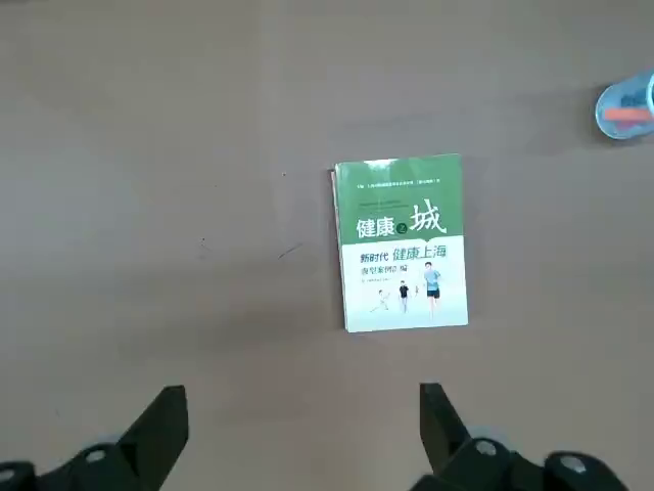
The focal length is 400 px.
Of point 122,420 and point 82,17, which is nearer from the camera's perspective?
point 82,17

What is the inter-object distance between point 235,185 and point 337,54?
24.2cm

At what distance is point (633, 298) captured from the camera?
60.8cm

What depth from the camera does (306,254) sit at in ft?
1.962

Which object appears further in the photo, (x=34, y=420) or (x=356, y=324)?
(x=34, y=420)

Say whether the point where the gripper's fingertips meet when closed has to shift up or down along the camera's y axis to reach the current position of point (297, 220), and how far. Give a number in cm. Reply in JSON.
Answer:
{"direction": "up", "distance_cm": 9.5}

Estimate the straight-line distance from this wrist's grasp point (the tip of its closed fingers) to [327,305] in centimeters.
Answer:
45.2

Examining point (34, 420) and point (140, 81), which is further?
point (34, 420)

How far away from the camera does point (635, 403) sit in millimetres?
624

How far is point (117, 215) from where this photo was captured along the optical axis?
0.591 m

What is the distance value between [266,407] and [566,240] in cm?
53.1

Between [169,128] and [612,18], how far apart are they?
0.663 m

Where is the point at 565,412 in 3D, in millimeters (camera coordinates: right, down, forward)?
(378, 264, 625)

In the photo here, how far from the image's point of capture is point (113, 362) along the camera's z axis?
24.15 inches

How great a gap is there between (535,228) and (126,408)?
695mm

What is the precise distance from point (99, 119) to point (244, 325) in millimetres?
374

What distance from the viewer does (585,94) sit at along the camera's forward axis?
0.579 meters

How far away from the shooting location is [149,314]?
606mm

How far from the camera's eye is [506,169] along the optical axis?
1.928 feet

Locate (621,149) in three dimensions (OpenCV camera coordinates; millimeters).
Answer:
(439, -146, 587)

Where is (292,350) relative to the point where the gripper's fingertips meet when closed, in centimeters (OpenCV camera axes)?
(-4.7, 10.5, 45.7)

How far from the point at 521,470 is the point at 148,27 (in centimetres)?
67.3

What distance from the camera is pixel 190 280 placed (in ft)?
1.974

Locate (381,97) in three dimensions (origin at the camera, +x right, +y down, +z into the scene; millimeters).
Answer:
(78, -219, 577)

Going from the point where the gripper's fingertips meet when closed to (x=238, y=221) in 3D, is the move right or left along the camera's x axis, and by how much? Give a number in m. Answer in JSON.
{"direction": "left", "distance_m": 0.126}
